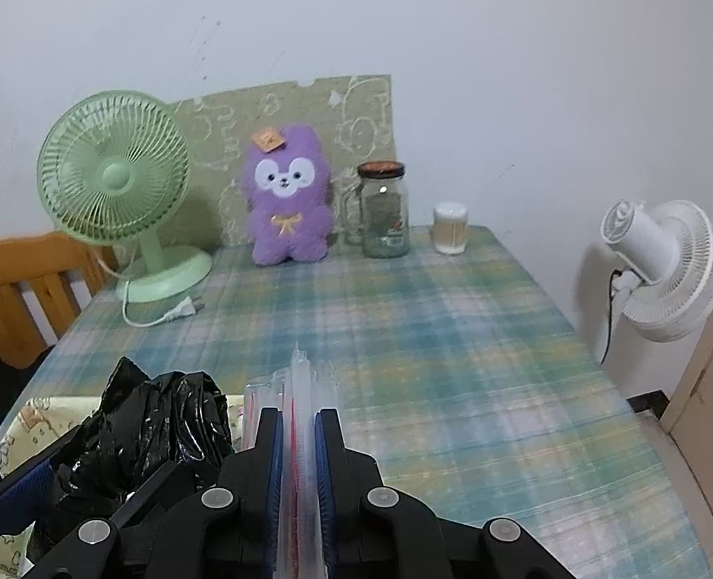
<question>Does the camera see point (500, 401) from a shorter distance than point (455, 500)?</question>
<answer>Nope</answer>
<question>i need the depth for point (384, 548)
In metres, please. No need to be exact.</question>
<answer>0.07 m</answer>
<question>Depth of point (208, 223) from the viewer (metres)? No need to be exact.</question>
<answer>0.67 m</answer>
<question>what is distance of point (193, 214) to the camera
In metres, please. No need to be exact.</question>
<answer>0.66 m</answer>
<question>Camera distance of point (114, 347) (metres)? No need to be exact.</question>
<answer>0.44 m</answer>
